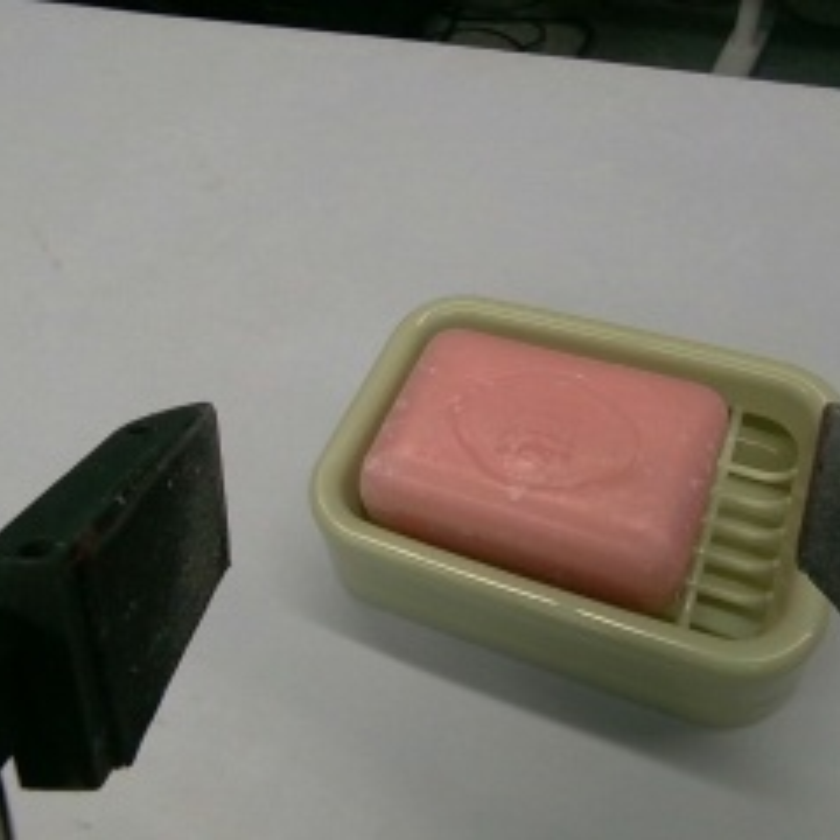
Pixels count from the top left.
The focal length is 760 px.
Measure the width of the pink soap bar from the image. For the pink soap bar, the width is 7.4 cm.
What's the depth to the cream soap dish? The cream soap dish is at a depth of 16.5 cm.
